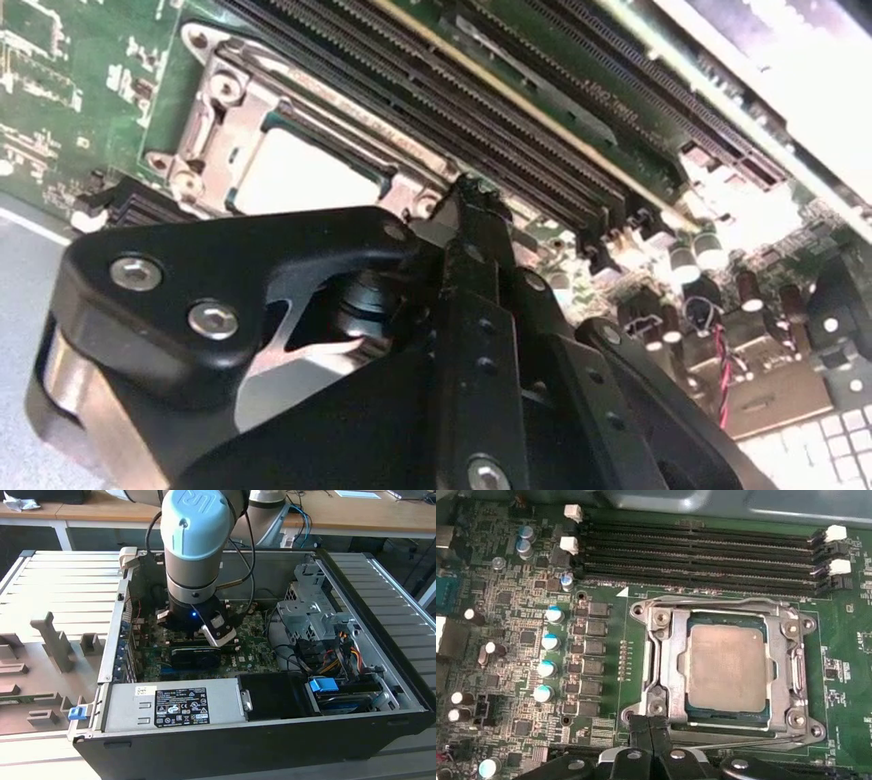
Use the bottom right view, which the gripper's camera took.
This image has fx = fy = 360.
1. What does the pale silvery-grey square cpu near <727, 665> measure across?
4.1 centimetres
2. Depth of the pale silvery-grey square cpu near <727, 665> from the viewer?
18.0 centimetres
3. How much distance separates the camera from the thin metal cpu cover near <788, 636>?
18.7 centimetres
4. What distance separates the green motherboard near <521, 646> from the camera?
18.9 centimetres
